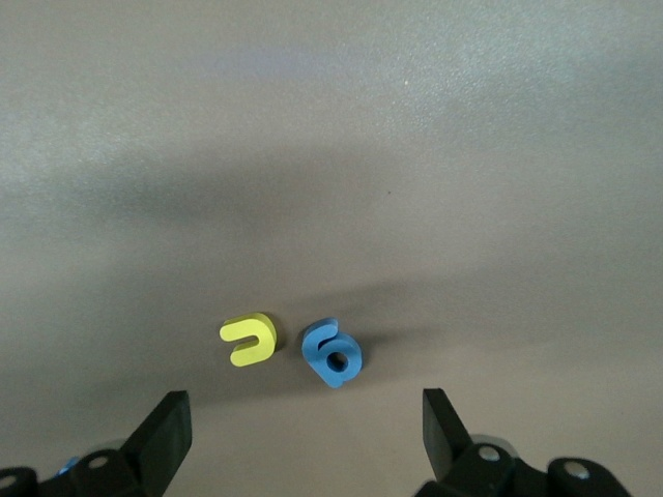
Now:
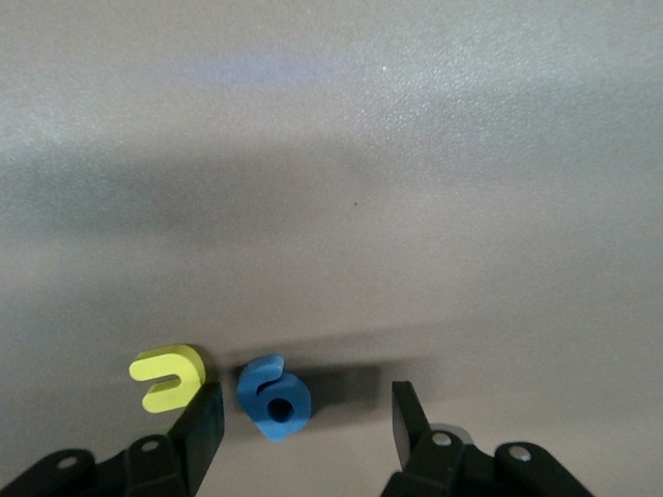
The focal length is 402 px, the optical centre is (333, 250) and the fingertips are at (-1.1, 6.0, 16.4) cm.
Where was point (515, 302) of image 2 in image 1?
[528, 266]
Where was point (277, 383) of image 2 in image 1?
[333, 340]
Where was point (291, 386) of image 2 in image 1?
[345, 342]
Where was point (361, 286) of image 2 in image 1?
[397, 258]
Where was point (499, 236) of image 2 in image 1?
[510, 211]
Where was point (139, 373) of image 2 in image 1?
[227, 335]
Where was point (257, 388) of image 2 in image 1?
[318, 344]
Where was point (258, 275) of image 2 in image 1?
[314, 254]
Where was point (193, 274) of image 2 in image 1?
[263, 256]
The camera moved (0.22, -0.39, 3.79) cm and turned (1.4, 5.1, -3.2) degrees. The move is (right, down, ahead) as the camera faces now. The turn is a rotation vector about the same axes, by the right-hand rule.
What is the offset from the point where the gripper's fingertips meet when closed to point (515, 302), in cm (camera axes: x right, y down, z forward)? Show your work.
In image 1: (528, 266)
Lens distortion: small
Corrected for the turn = (528, 266) rotated by (-1.4, -5.1, 3.2) degrees = (484, 285)
Disparity in x = 484 − 515 = -31 px
Pixels from centre = 484 − 333 = 151 px
Depth = (focal length × move right − pixels from centre × move ahead) / disparity = (402 × 0.22 − 151 × 3.79) / (-31) = (88.44 − 572.29) / (-31) = -483.85 / (-31) = 15.6 cm
Right of the camera = (x − centre x) × depth / focal length = (515 − 333) × 15.6 / 402 = 7.1 cm
Down from the camera = (y − centre y) × depth / focal length = (302 − 250) × 15.6 / 402 = 2.0 cm
Offset = (right, down, depth) − fingertips = (7.1, 2.0, 15.6) − (-1.1, 6.0, 16.4) = (8.2, -4.0, -0.8) cm
Is that point where the fingertips would close? no
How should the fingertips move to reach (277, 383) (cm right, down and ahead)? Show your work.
In image 1: (333, 340)
Lens distortion: small
Corrected for the turn = (333, 340) rotated by (-1.4, -5.1, 3.2) degrees = (292, 350)
Disparity in y = 350 − 383 = -33 px
Pixels from centre = 350 − 250 = 100 px
Depth = (focal length × move down − pixels from centre × move ahead) / disparity = (402 × (-0.39) − 100 × 3.79) / (-33) = (-156.78 − 379) / (-33) = -535.78 / (-33) = 16.2 cm
Right of the camera = (x − centre x) × depth / focal length = (277 − 333) × 16.2 / 402 = -2.3 cm
Down from the camera = (y − centre y) × depth / focal length = (383 − 250) × 16.2 / 402 = 5.4 cm
Offset = (right, down, depth) − fingertips = (-2.3, 5.4, 16.2) − (-1.1, 6.0, 16.4) = (-1.2, -0.6, -0.2) cm
Is that point where the fingertips would close? yes
